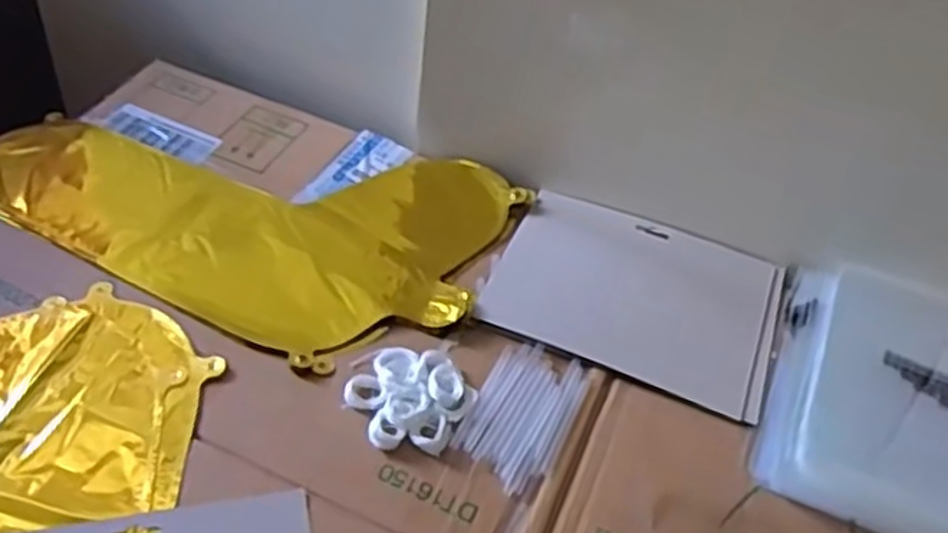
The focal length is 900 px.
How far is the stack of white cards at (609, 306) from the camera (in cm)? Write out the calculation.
Opposite edges: (503, 248), (771, 350)
True size: about 21.2 cm
Size in pixels = sqrt((771 - 503)^2 + (350 - 248)^2) = 287 px
Distance = focal length * true size / size in pixels = 900 * 21.2 / 287 = 66.5 cm
